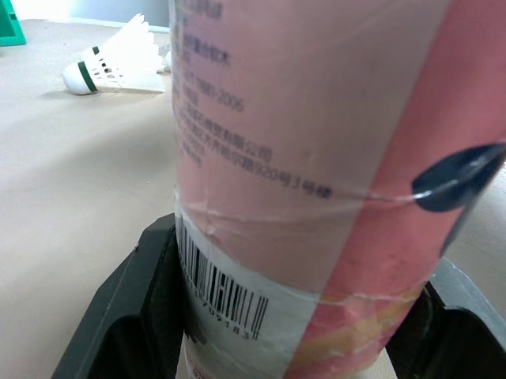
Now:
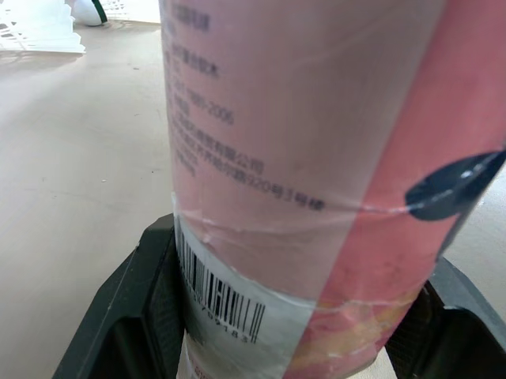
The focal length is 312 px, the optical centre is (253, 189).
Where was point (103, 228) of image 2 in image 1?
[136, 221]
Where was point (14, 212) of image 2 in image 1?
[76, 203]
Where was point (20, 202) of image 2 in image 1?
[82, 196]
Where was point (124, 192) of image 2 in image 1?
[162, 197]
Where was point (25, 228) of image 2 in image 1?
[80, 214]
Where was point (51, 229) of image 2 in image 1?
[98, 217]
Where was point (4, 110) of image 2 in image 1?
[92, 134]
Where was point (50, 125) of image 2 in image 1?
[121, 145]
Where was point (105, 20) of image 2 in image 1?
hidden
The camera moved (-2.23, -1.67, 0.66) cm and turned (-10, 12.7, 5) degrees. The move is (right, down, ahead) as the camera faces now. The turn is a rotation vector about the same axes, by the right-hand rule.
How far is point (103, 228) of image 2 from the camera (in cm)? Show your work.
Same point in image 1: (136, 221)
Lens distortion: small
With the camera's turn undone = (136, 221) rotated by (10, -12.7, -5) degrees = (51, 181)
Shift in x = 51 - 103 = -52 px
Pixels from centre = 51 - 253 = -202 px
Depth = (focal length * move right - pixels from centre * move ahead) / shift = (312 * (-2.23) - (-202) * 0.66) / (-52) = (-695.76 - (-133.32)) / (-52) = -562.44 / (-52) = 10.8 cm
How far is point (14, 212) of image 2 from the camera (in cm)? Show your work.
Same point in image 1: (76, 203)
Lens distortion: small
With the camera's turn undone = (76, 203) rotated by (10, -12.7, -5) degrees = (-32, 167)
Shift in x = -32 - 14 = -46 px
Pixels from centre = -32 - 253 = -285 px
Depth = (focal length * move right - pixels from centre * move ahead) / shift = (312 * (-2.23) - (-285) * 0.66) / (-46) = (-695.76 - (-188.1)) / (-46) = -507.66 / (-46) = 11.0 cm
